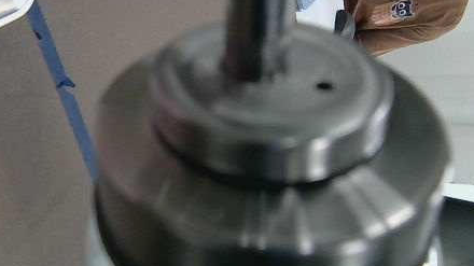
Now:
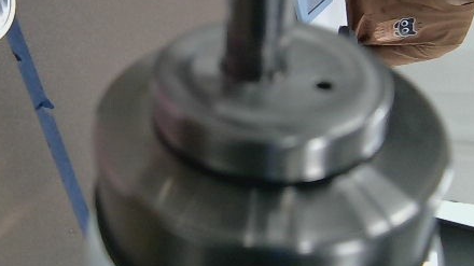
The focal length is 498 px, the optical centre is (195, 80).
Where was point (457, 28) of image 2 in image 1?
[453, 8]
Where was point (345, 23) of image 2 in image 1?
[342, 6]
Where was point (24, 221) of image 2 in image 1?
[49, 200]
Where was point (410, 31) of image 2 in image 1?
[408, 13]
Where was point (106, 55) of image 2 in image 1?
[121, 34]
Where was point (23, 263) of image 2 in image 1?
[49, 242]
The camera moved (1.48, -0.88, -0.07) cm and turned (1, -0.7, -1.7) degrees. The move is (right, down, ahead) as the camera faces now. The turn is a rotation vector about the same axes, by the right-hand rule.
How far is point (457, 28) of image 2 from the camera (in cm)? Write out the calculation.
Match in image 1: (453, 8)
Lens distortion: small
Without the rotation = (453, 8) rotated by (-1, 0.7, 1.7) degrees = (462, 24)
Disparity in x = 462 - 457 = 5 px, too small to triangulate
Estimated depth ~ 140.5 cm
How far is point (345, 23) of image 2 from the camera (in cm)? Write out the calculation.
Match in image 1: (342, 6)
Lens distortion: small
Without the rotation = (342, 6) rotated by (-1, 0.7, 1.7) degrees = (350, 19)
Disparity in x = 350 - 345 = 5 px, too small to triangulate
Estimated depth ~ 130.0 cm
